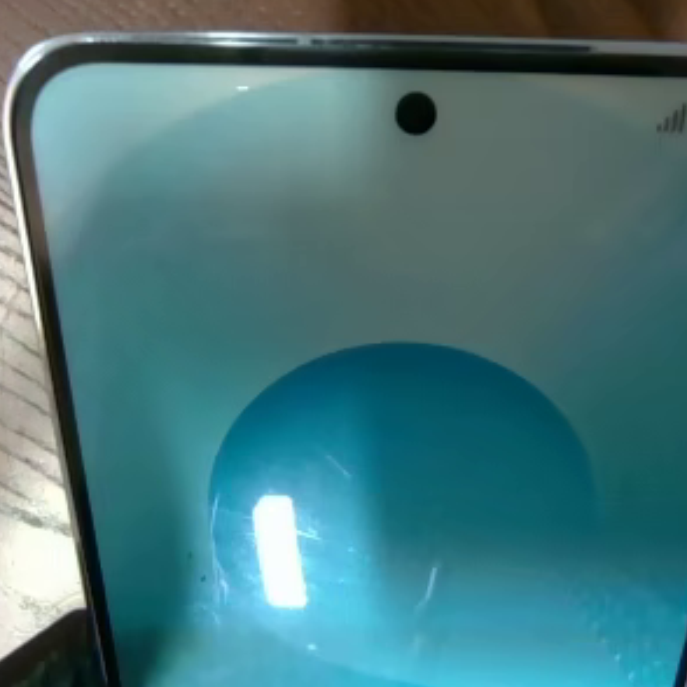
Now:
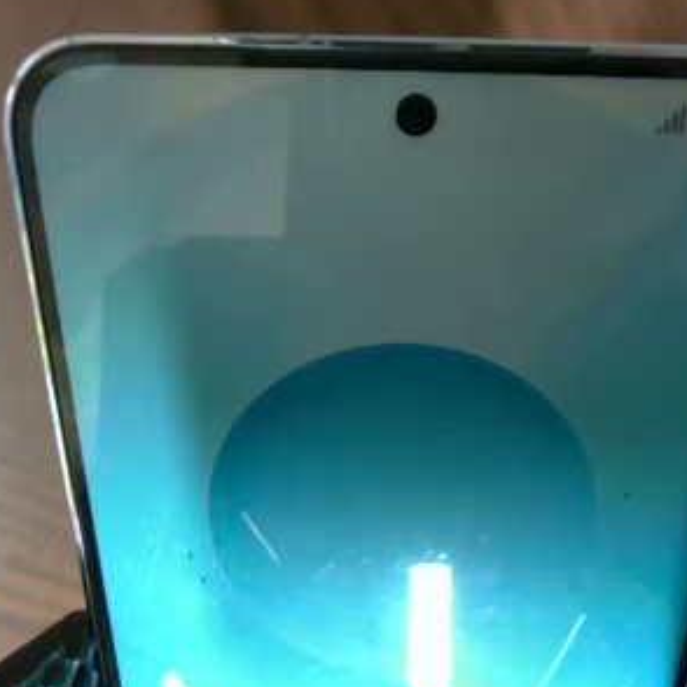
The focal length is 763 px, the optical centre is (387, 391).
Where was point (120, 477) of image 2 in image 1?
moved
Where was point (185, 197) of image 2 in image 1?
moved
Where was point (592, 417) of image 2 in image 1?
moved
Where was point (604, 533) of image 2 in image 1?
moved
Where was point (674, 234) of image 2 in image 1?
moved
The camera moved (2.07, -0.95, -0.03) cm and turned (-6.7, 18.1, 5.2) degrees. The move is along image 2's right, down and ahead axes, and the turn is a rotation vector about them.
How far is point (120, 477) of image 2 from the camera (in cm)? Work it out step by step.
Match in image 1: it moved, so can't triangulate
Estimated depth ≈ 7.9 cm
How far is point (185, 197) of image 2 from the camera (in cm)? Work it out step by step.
Match in image 1: it moved, so can't triangulate
Estimated depth ≈ 6.7 cm
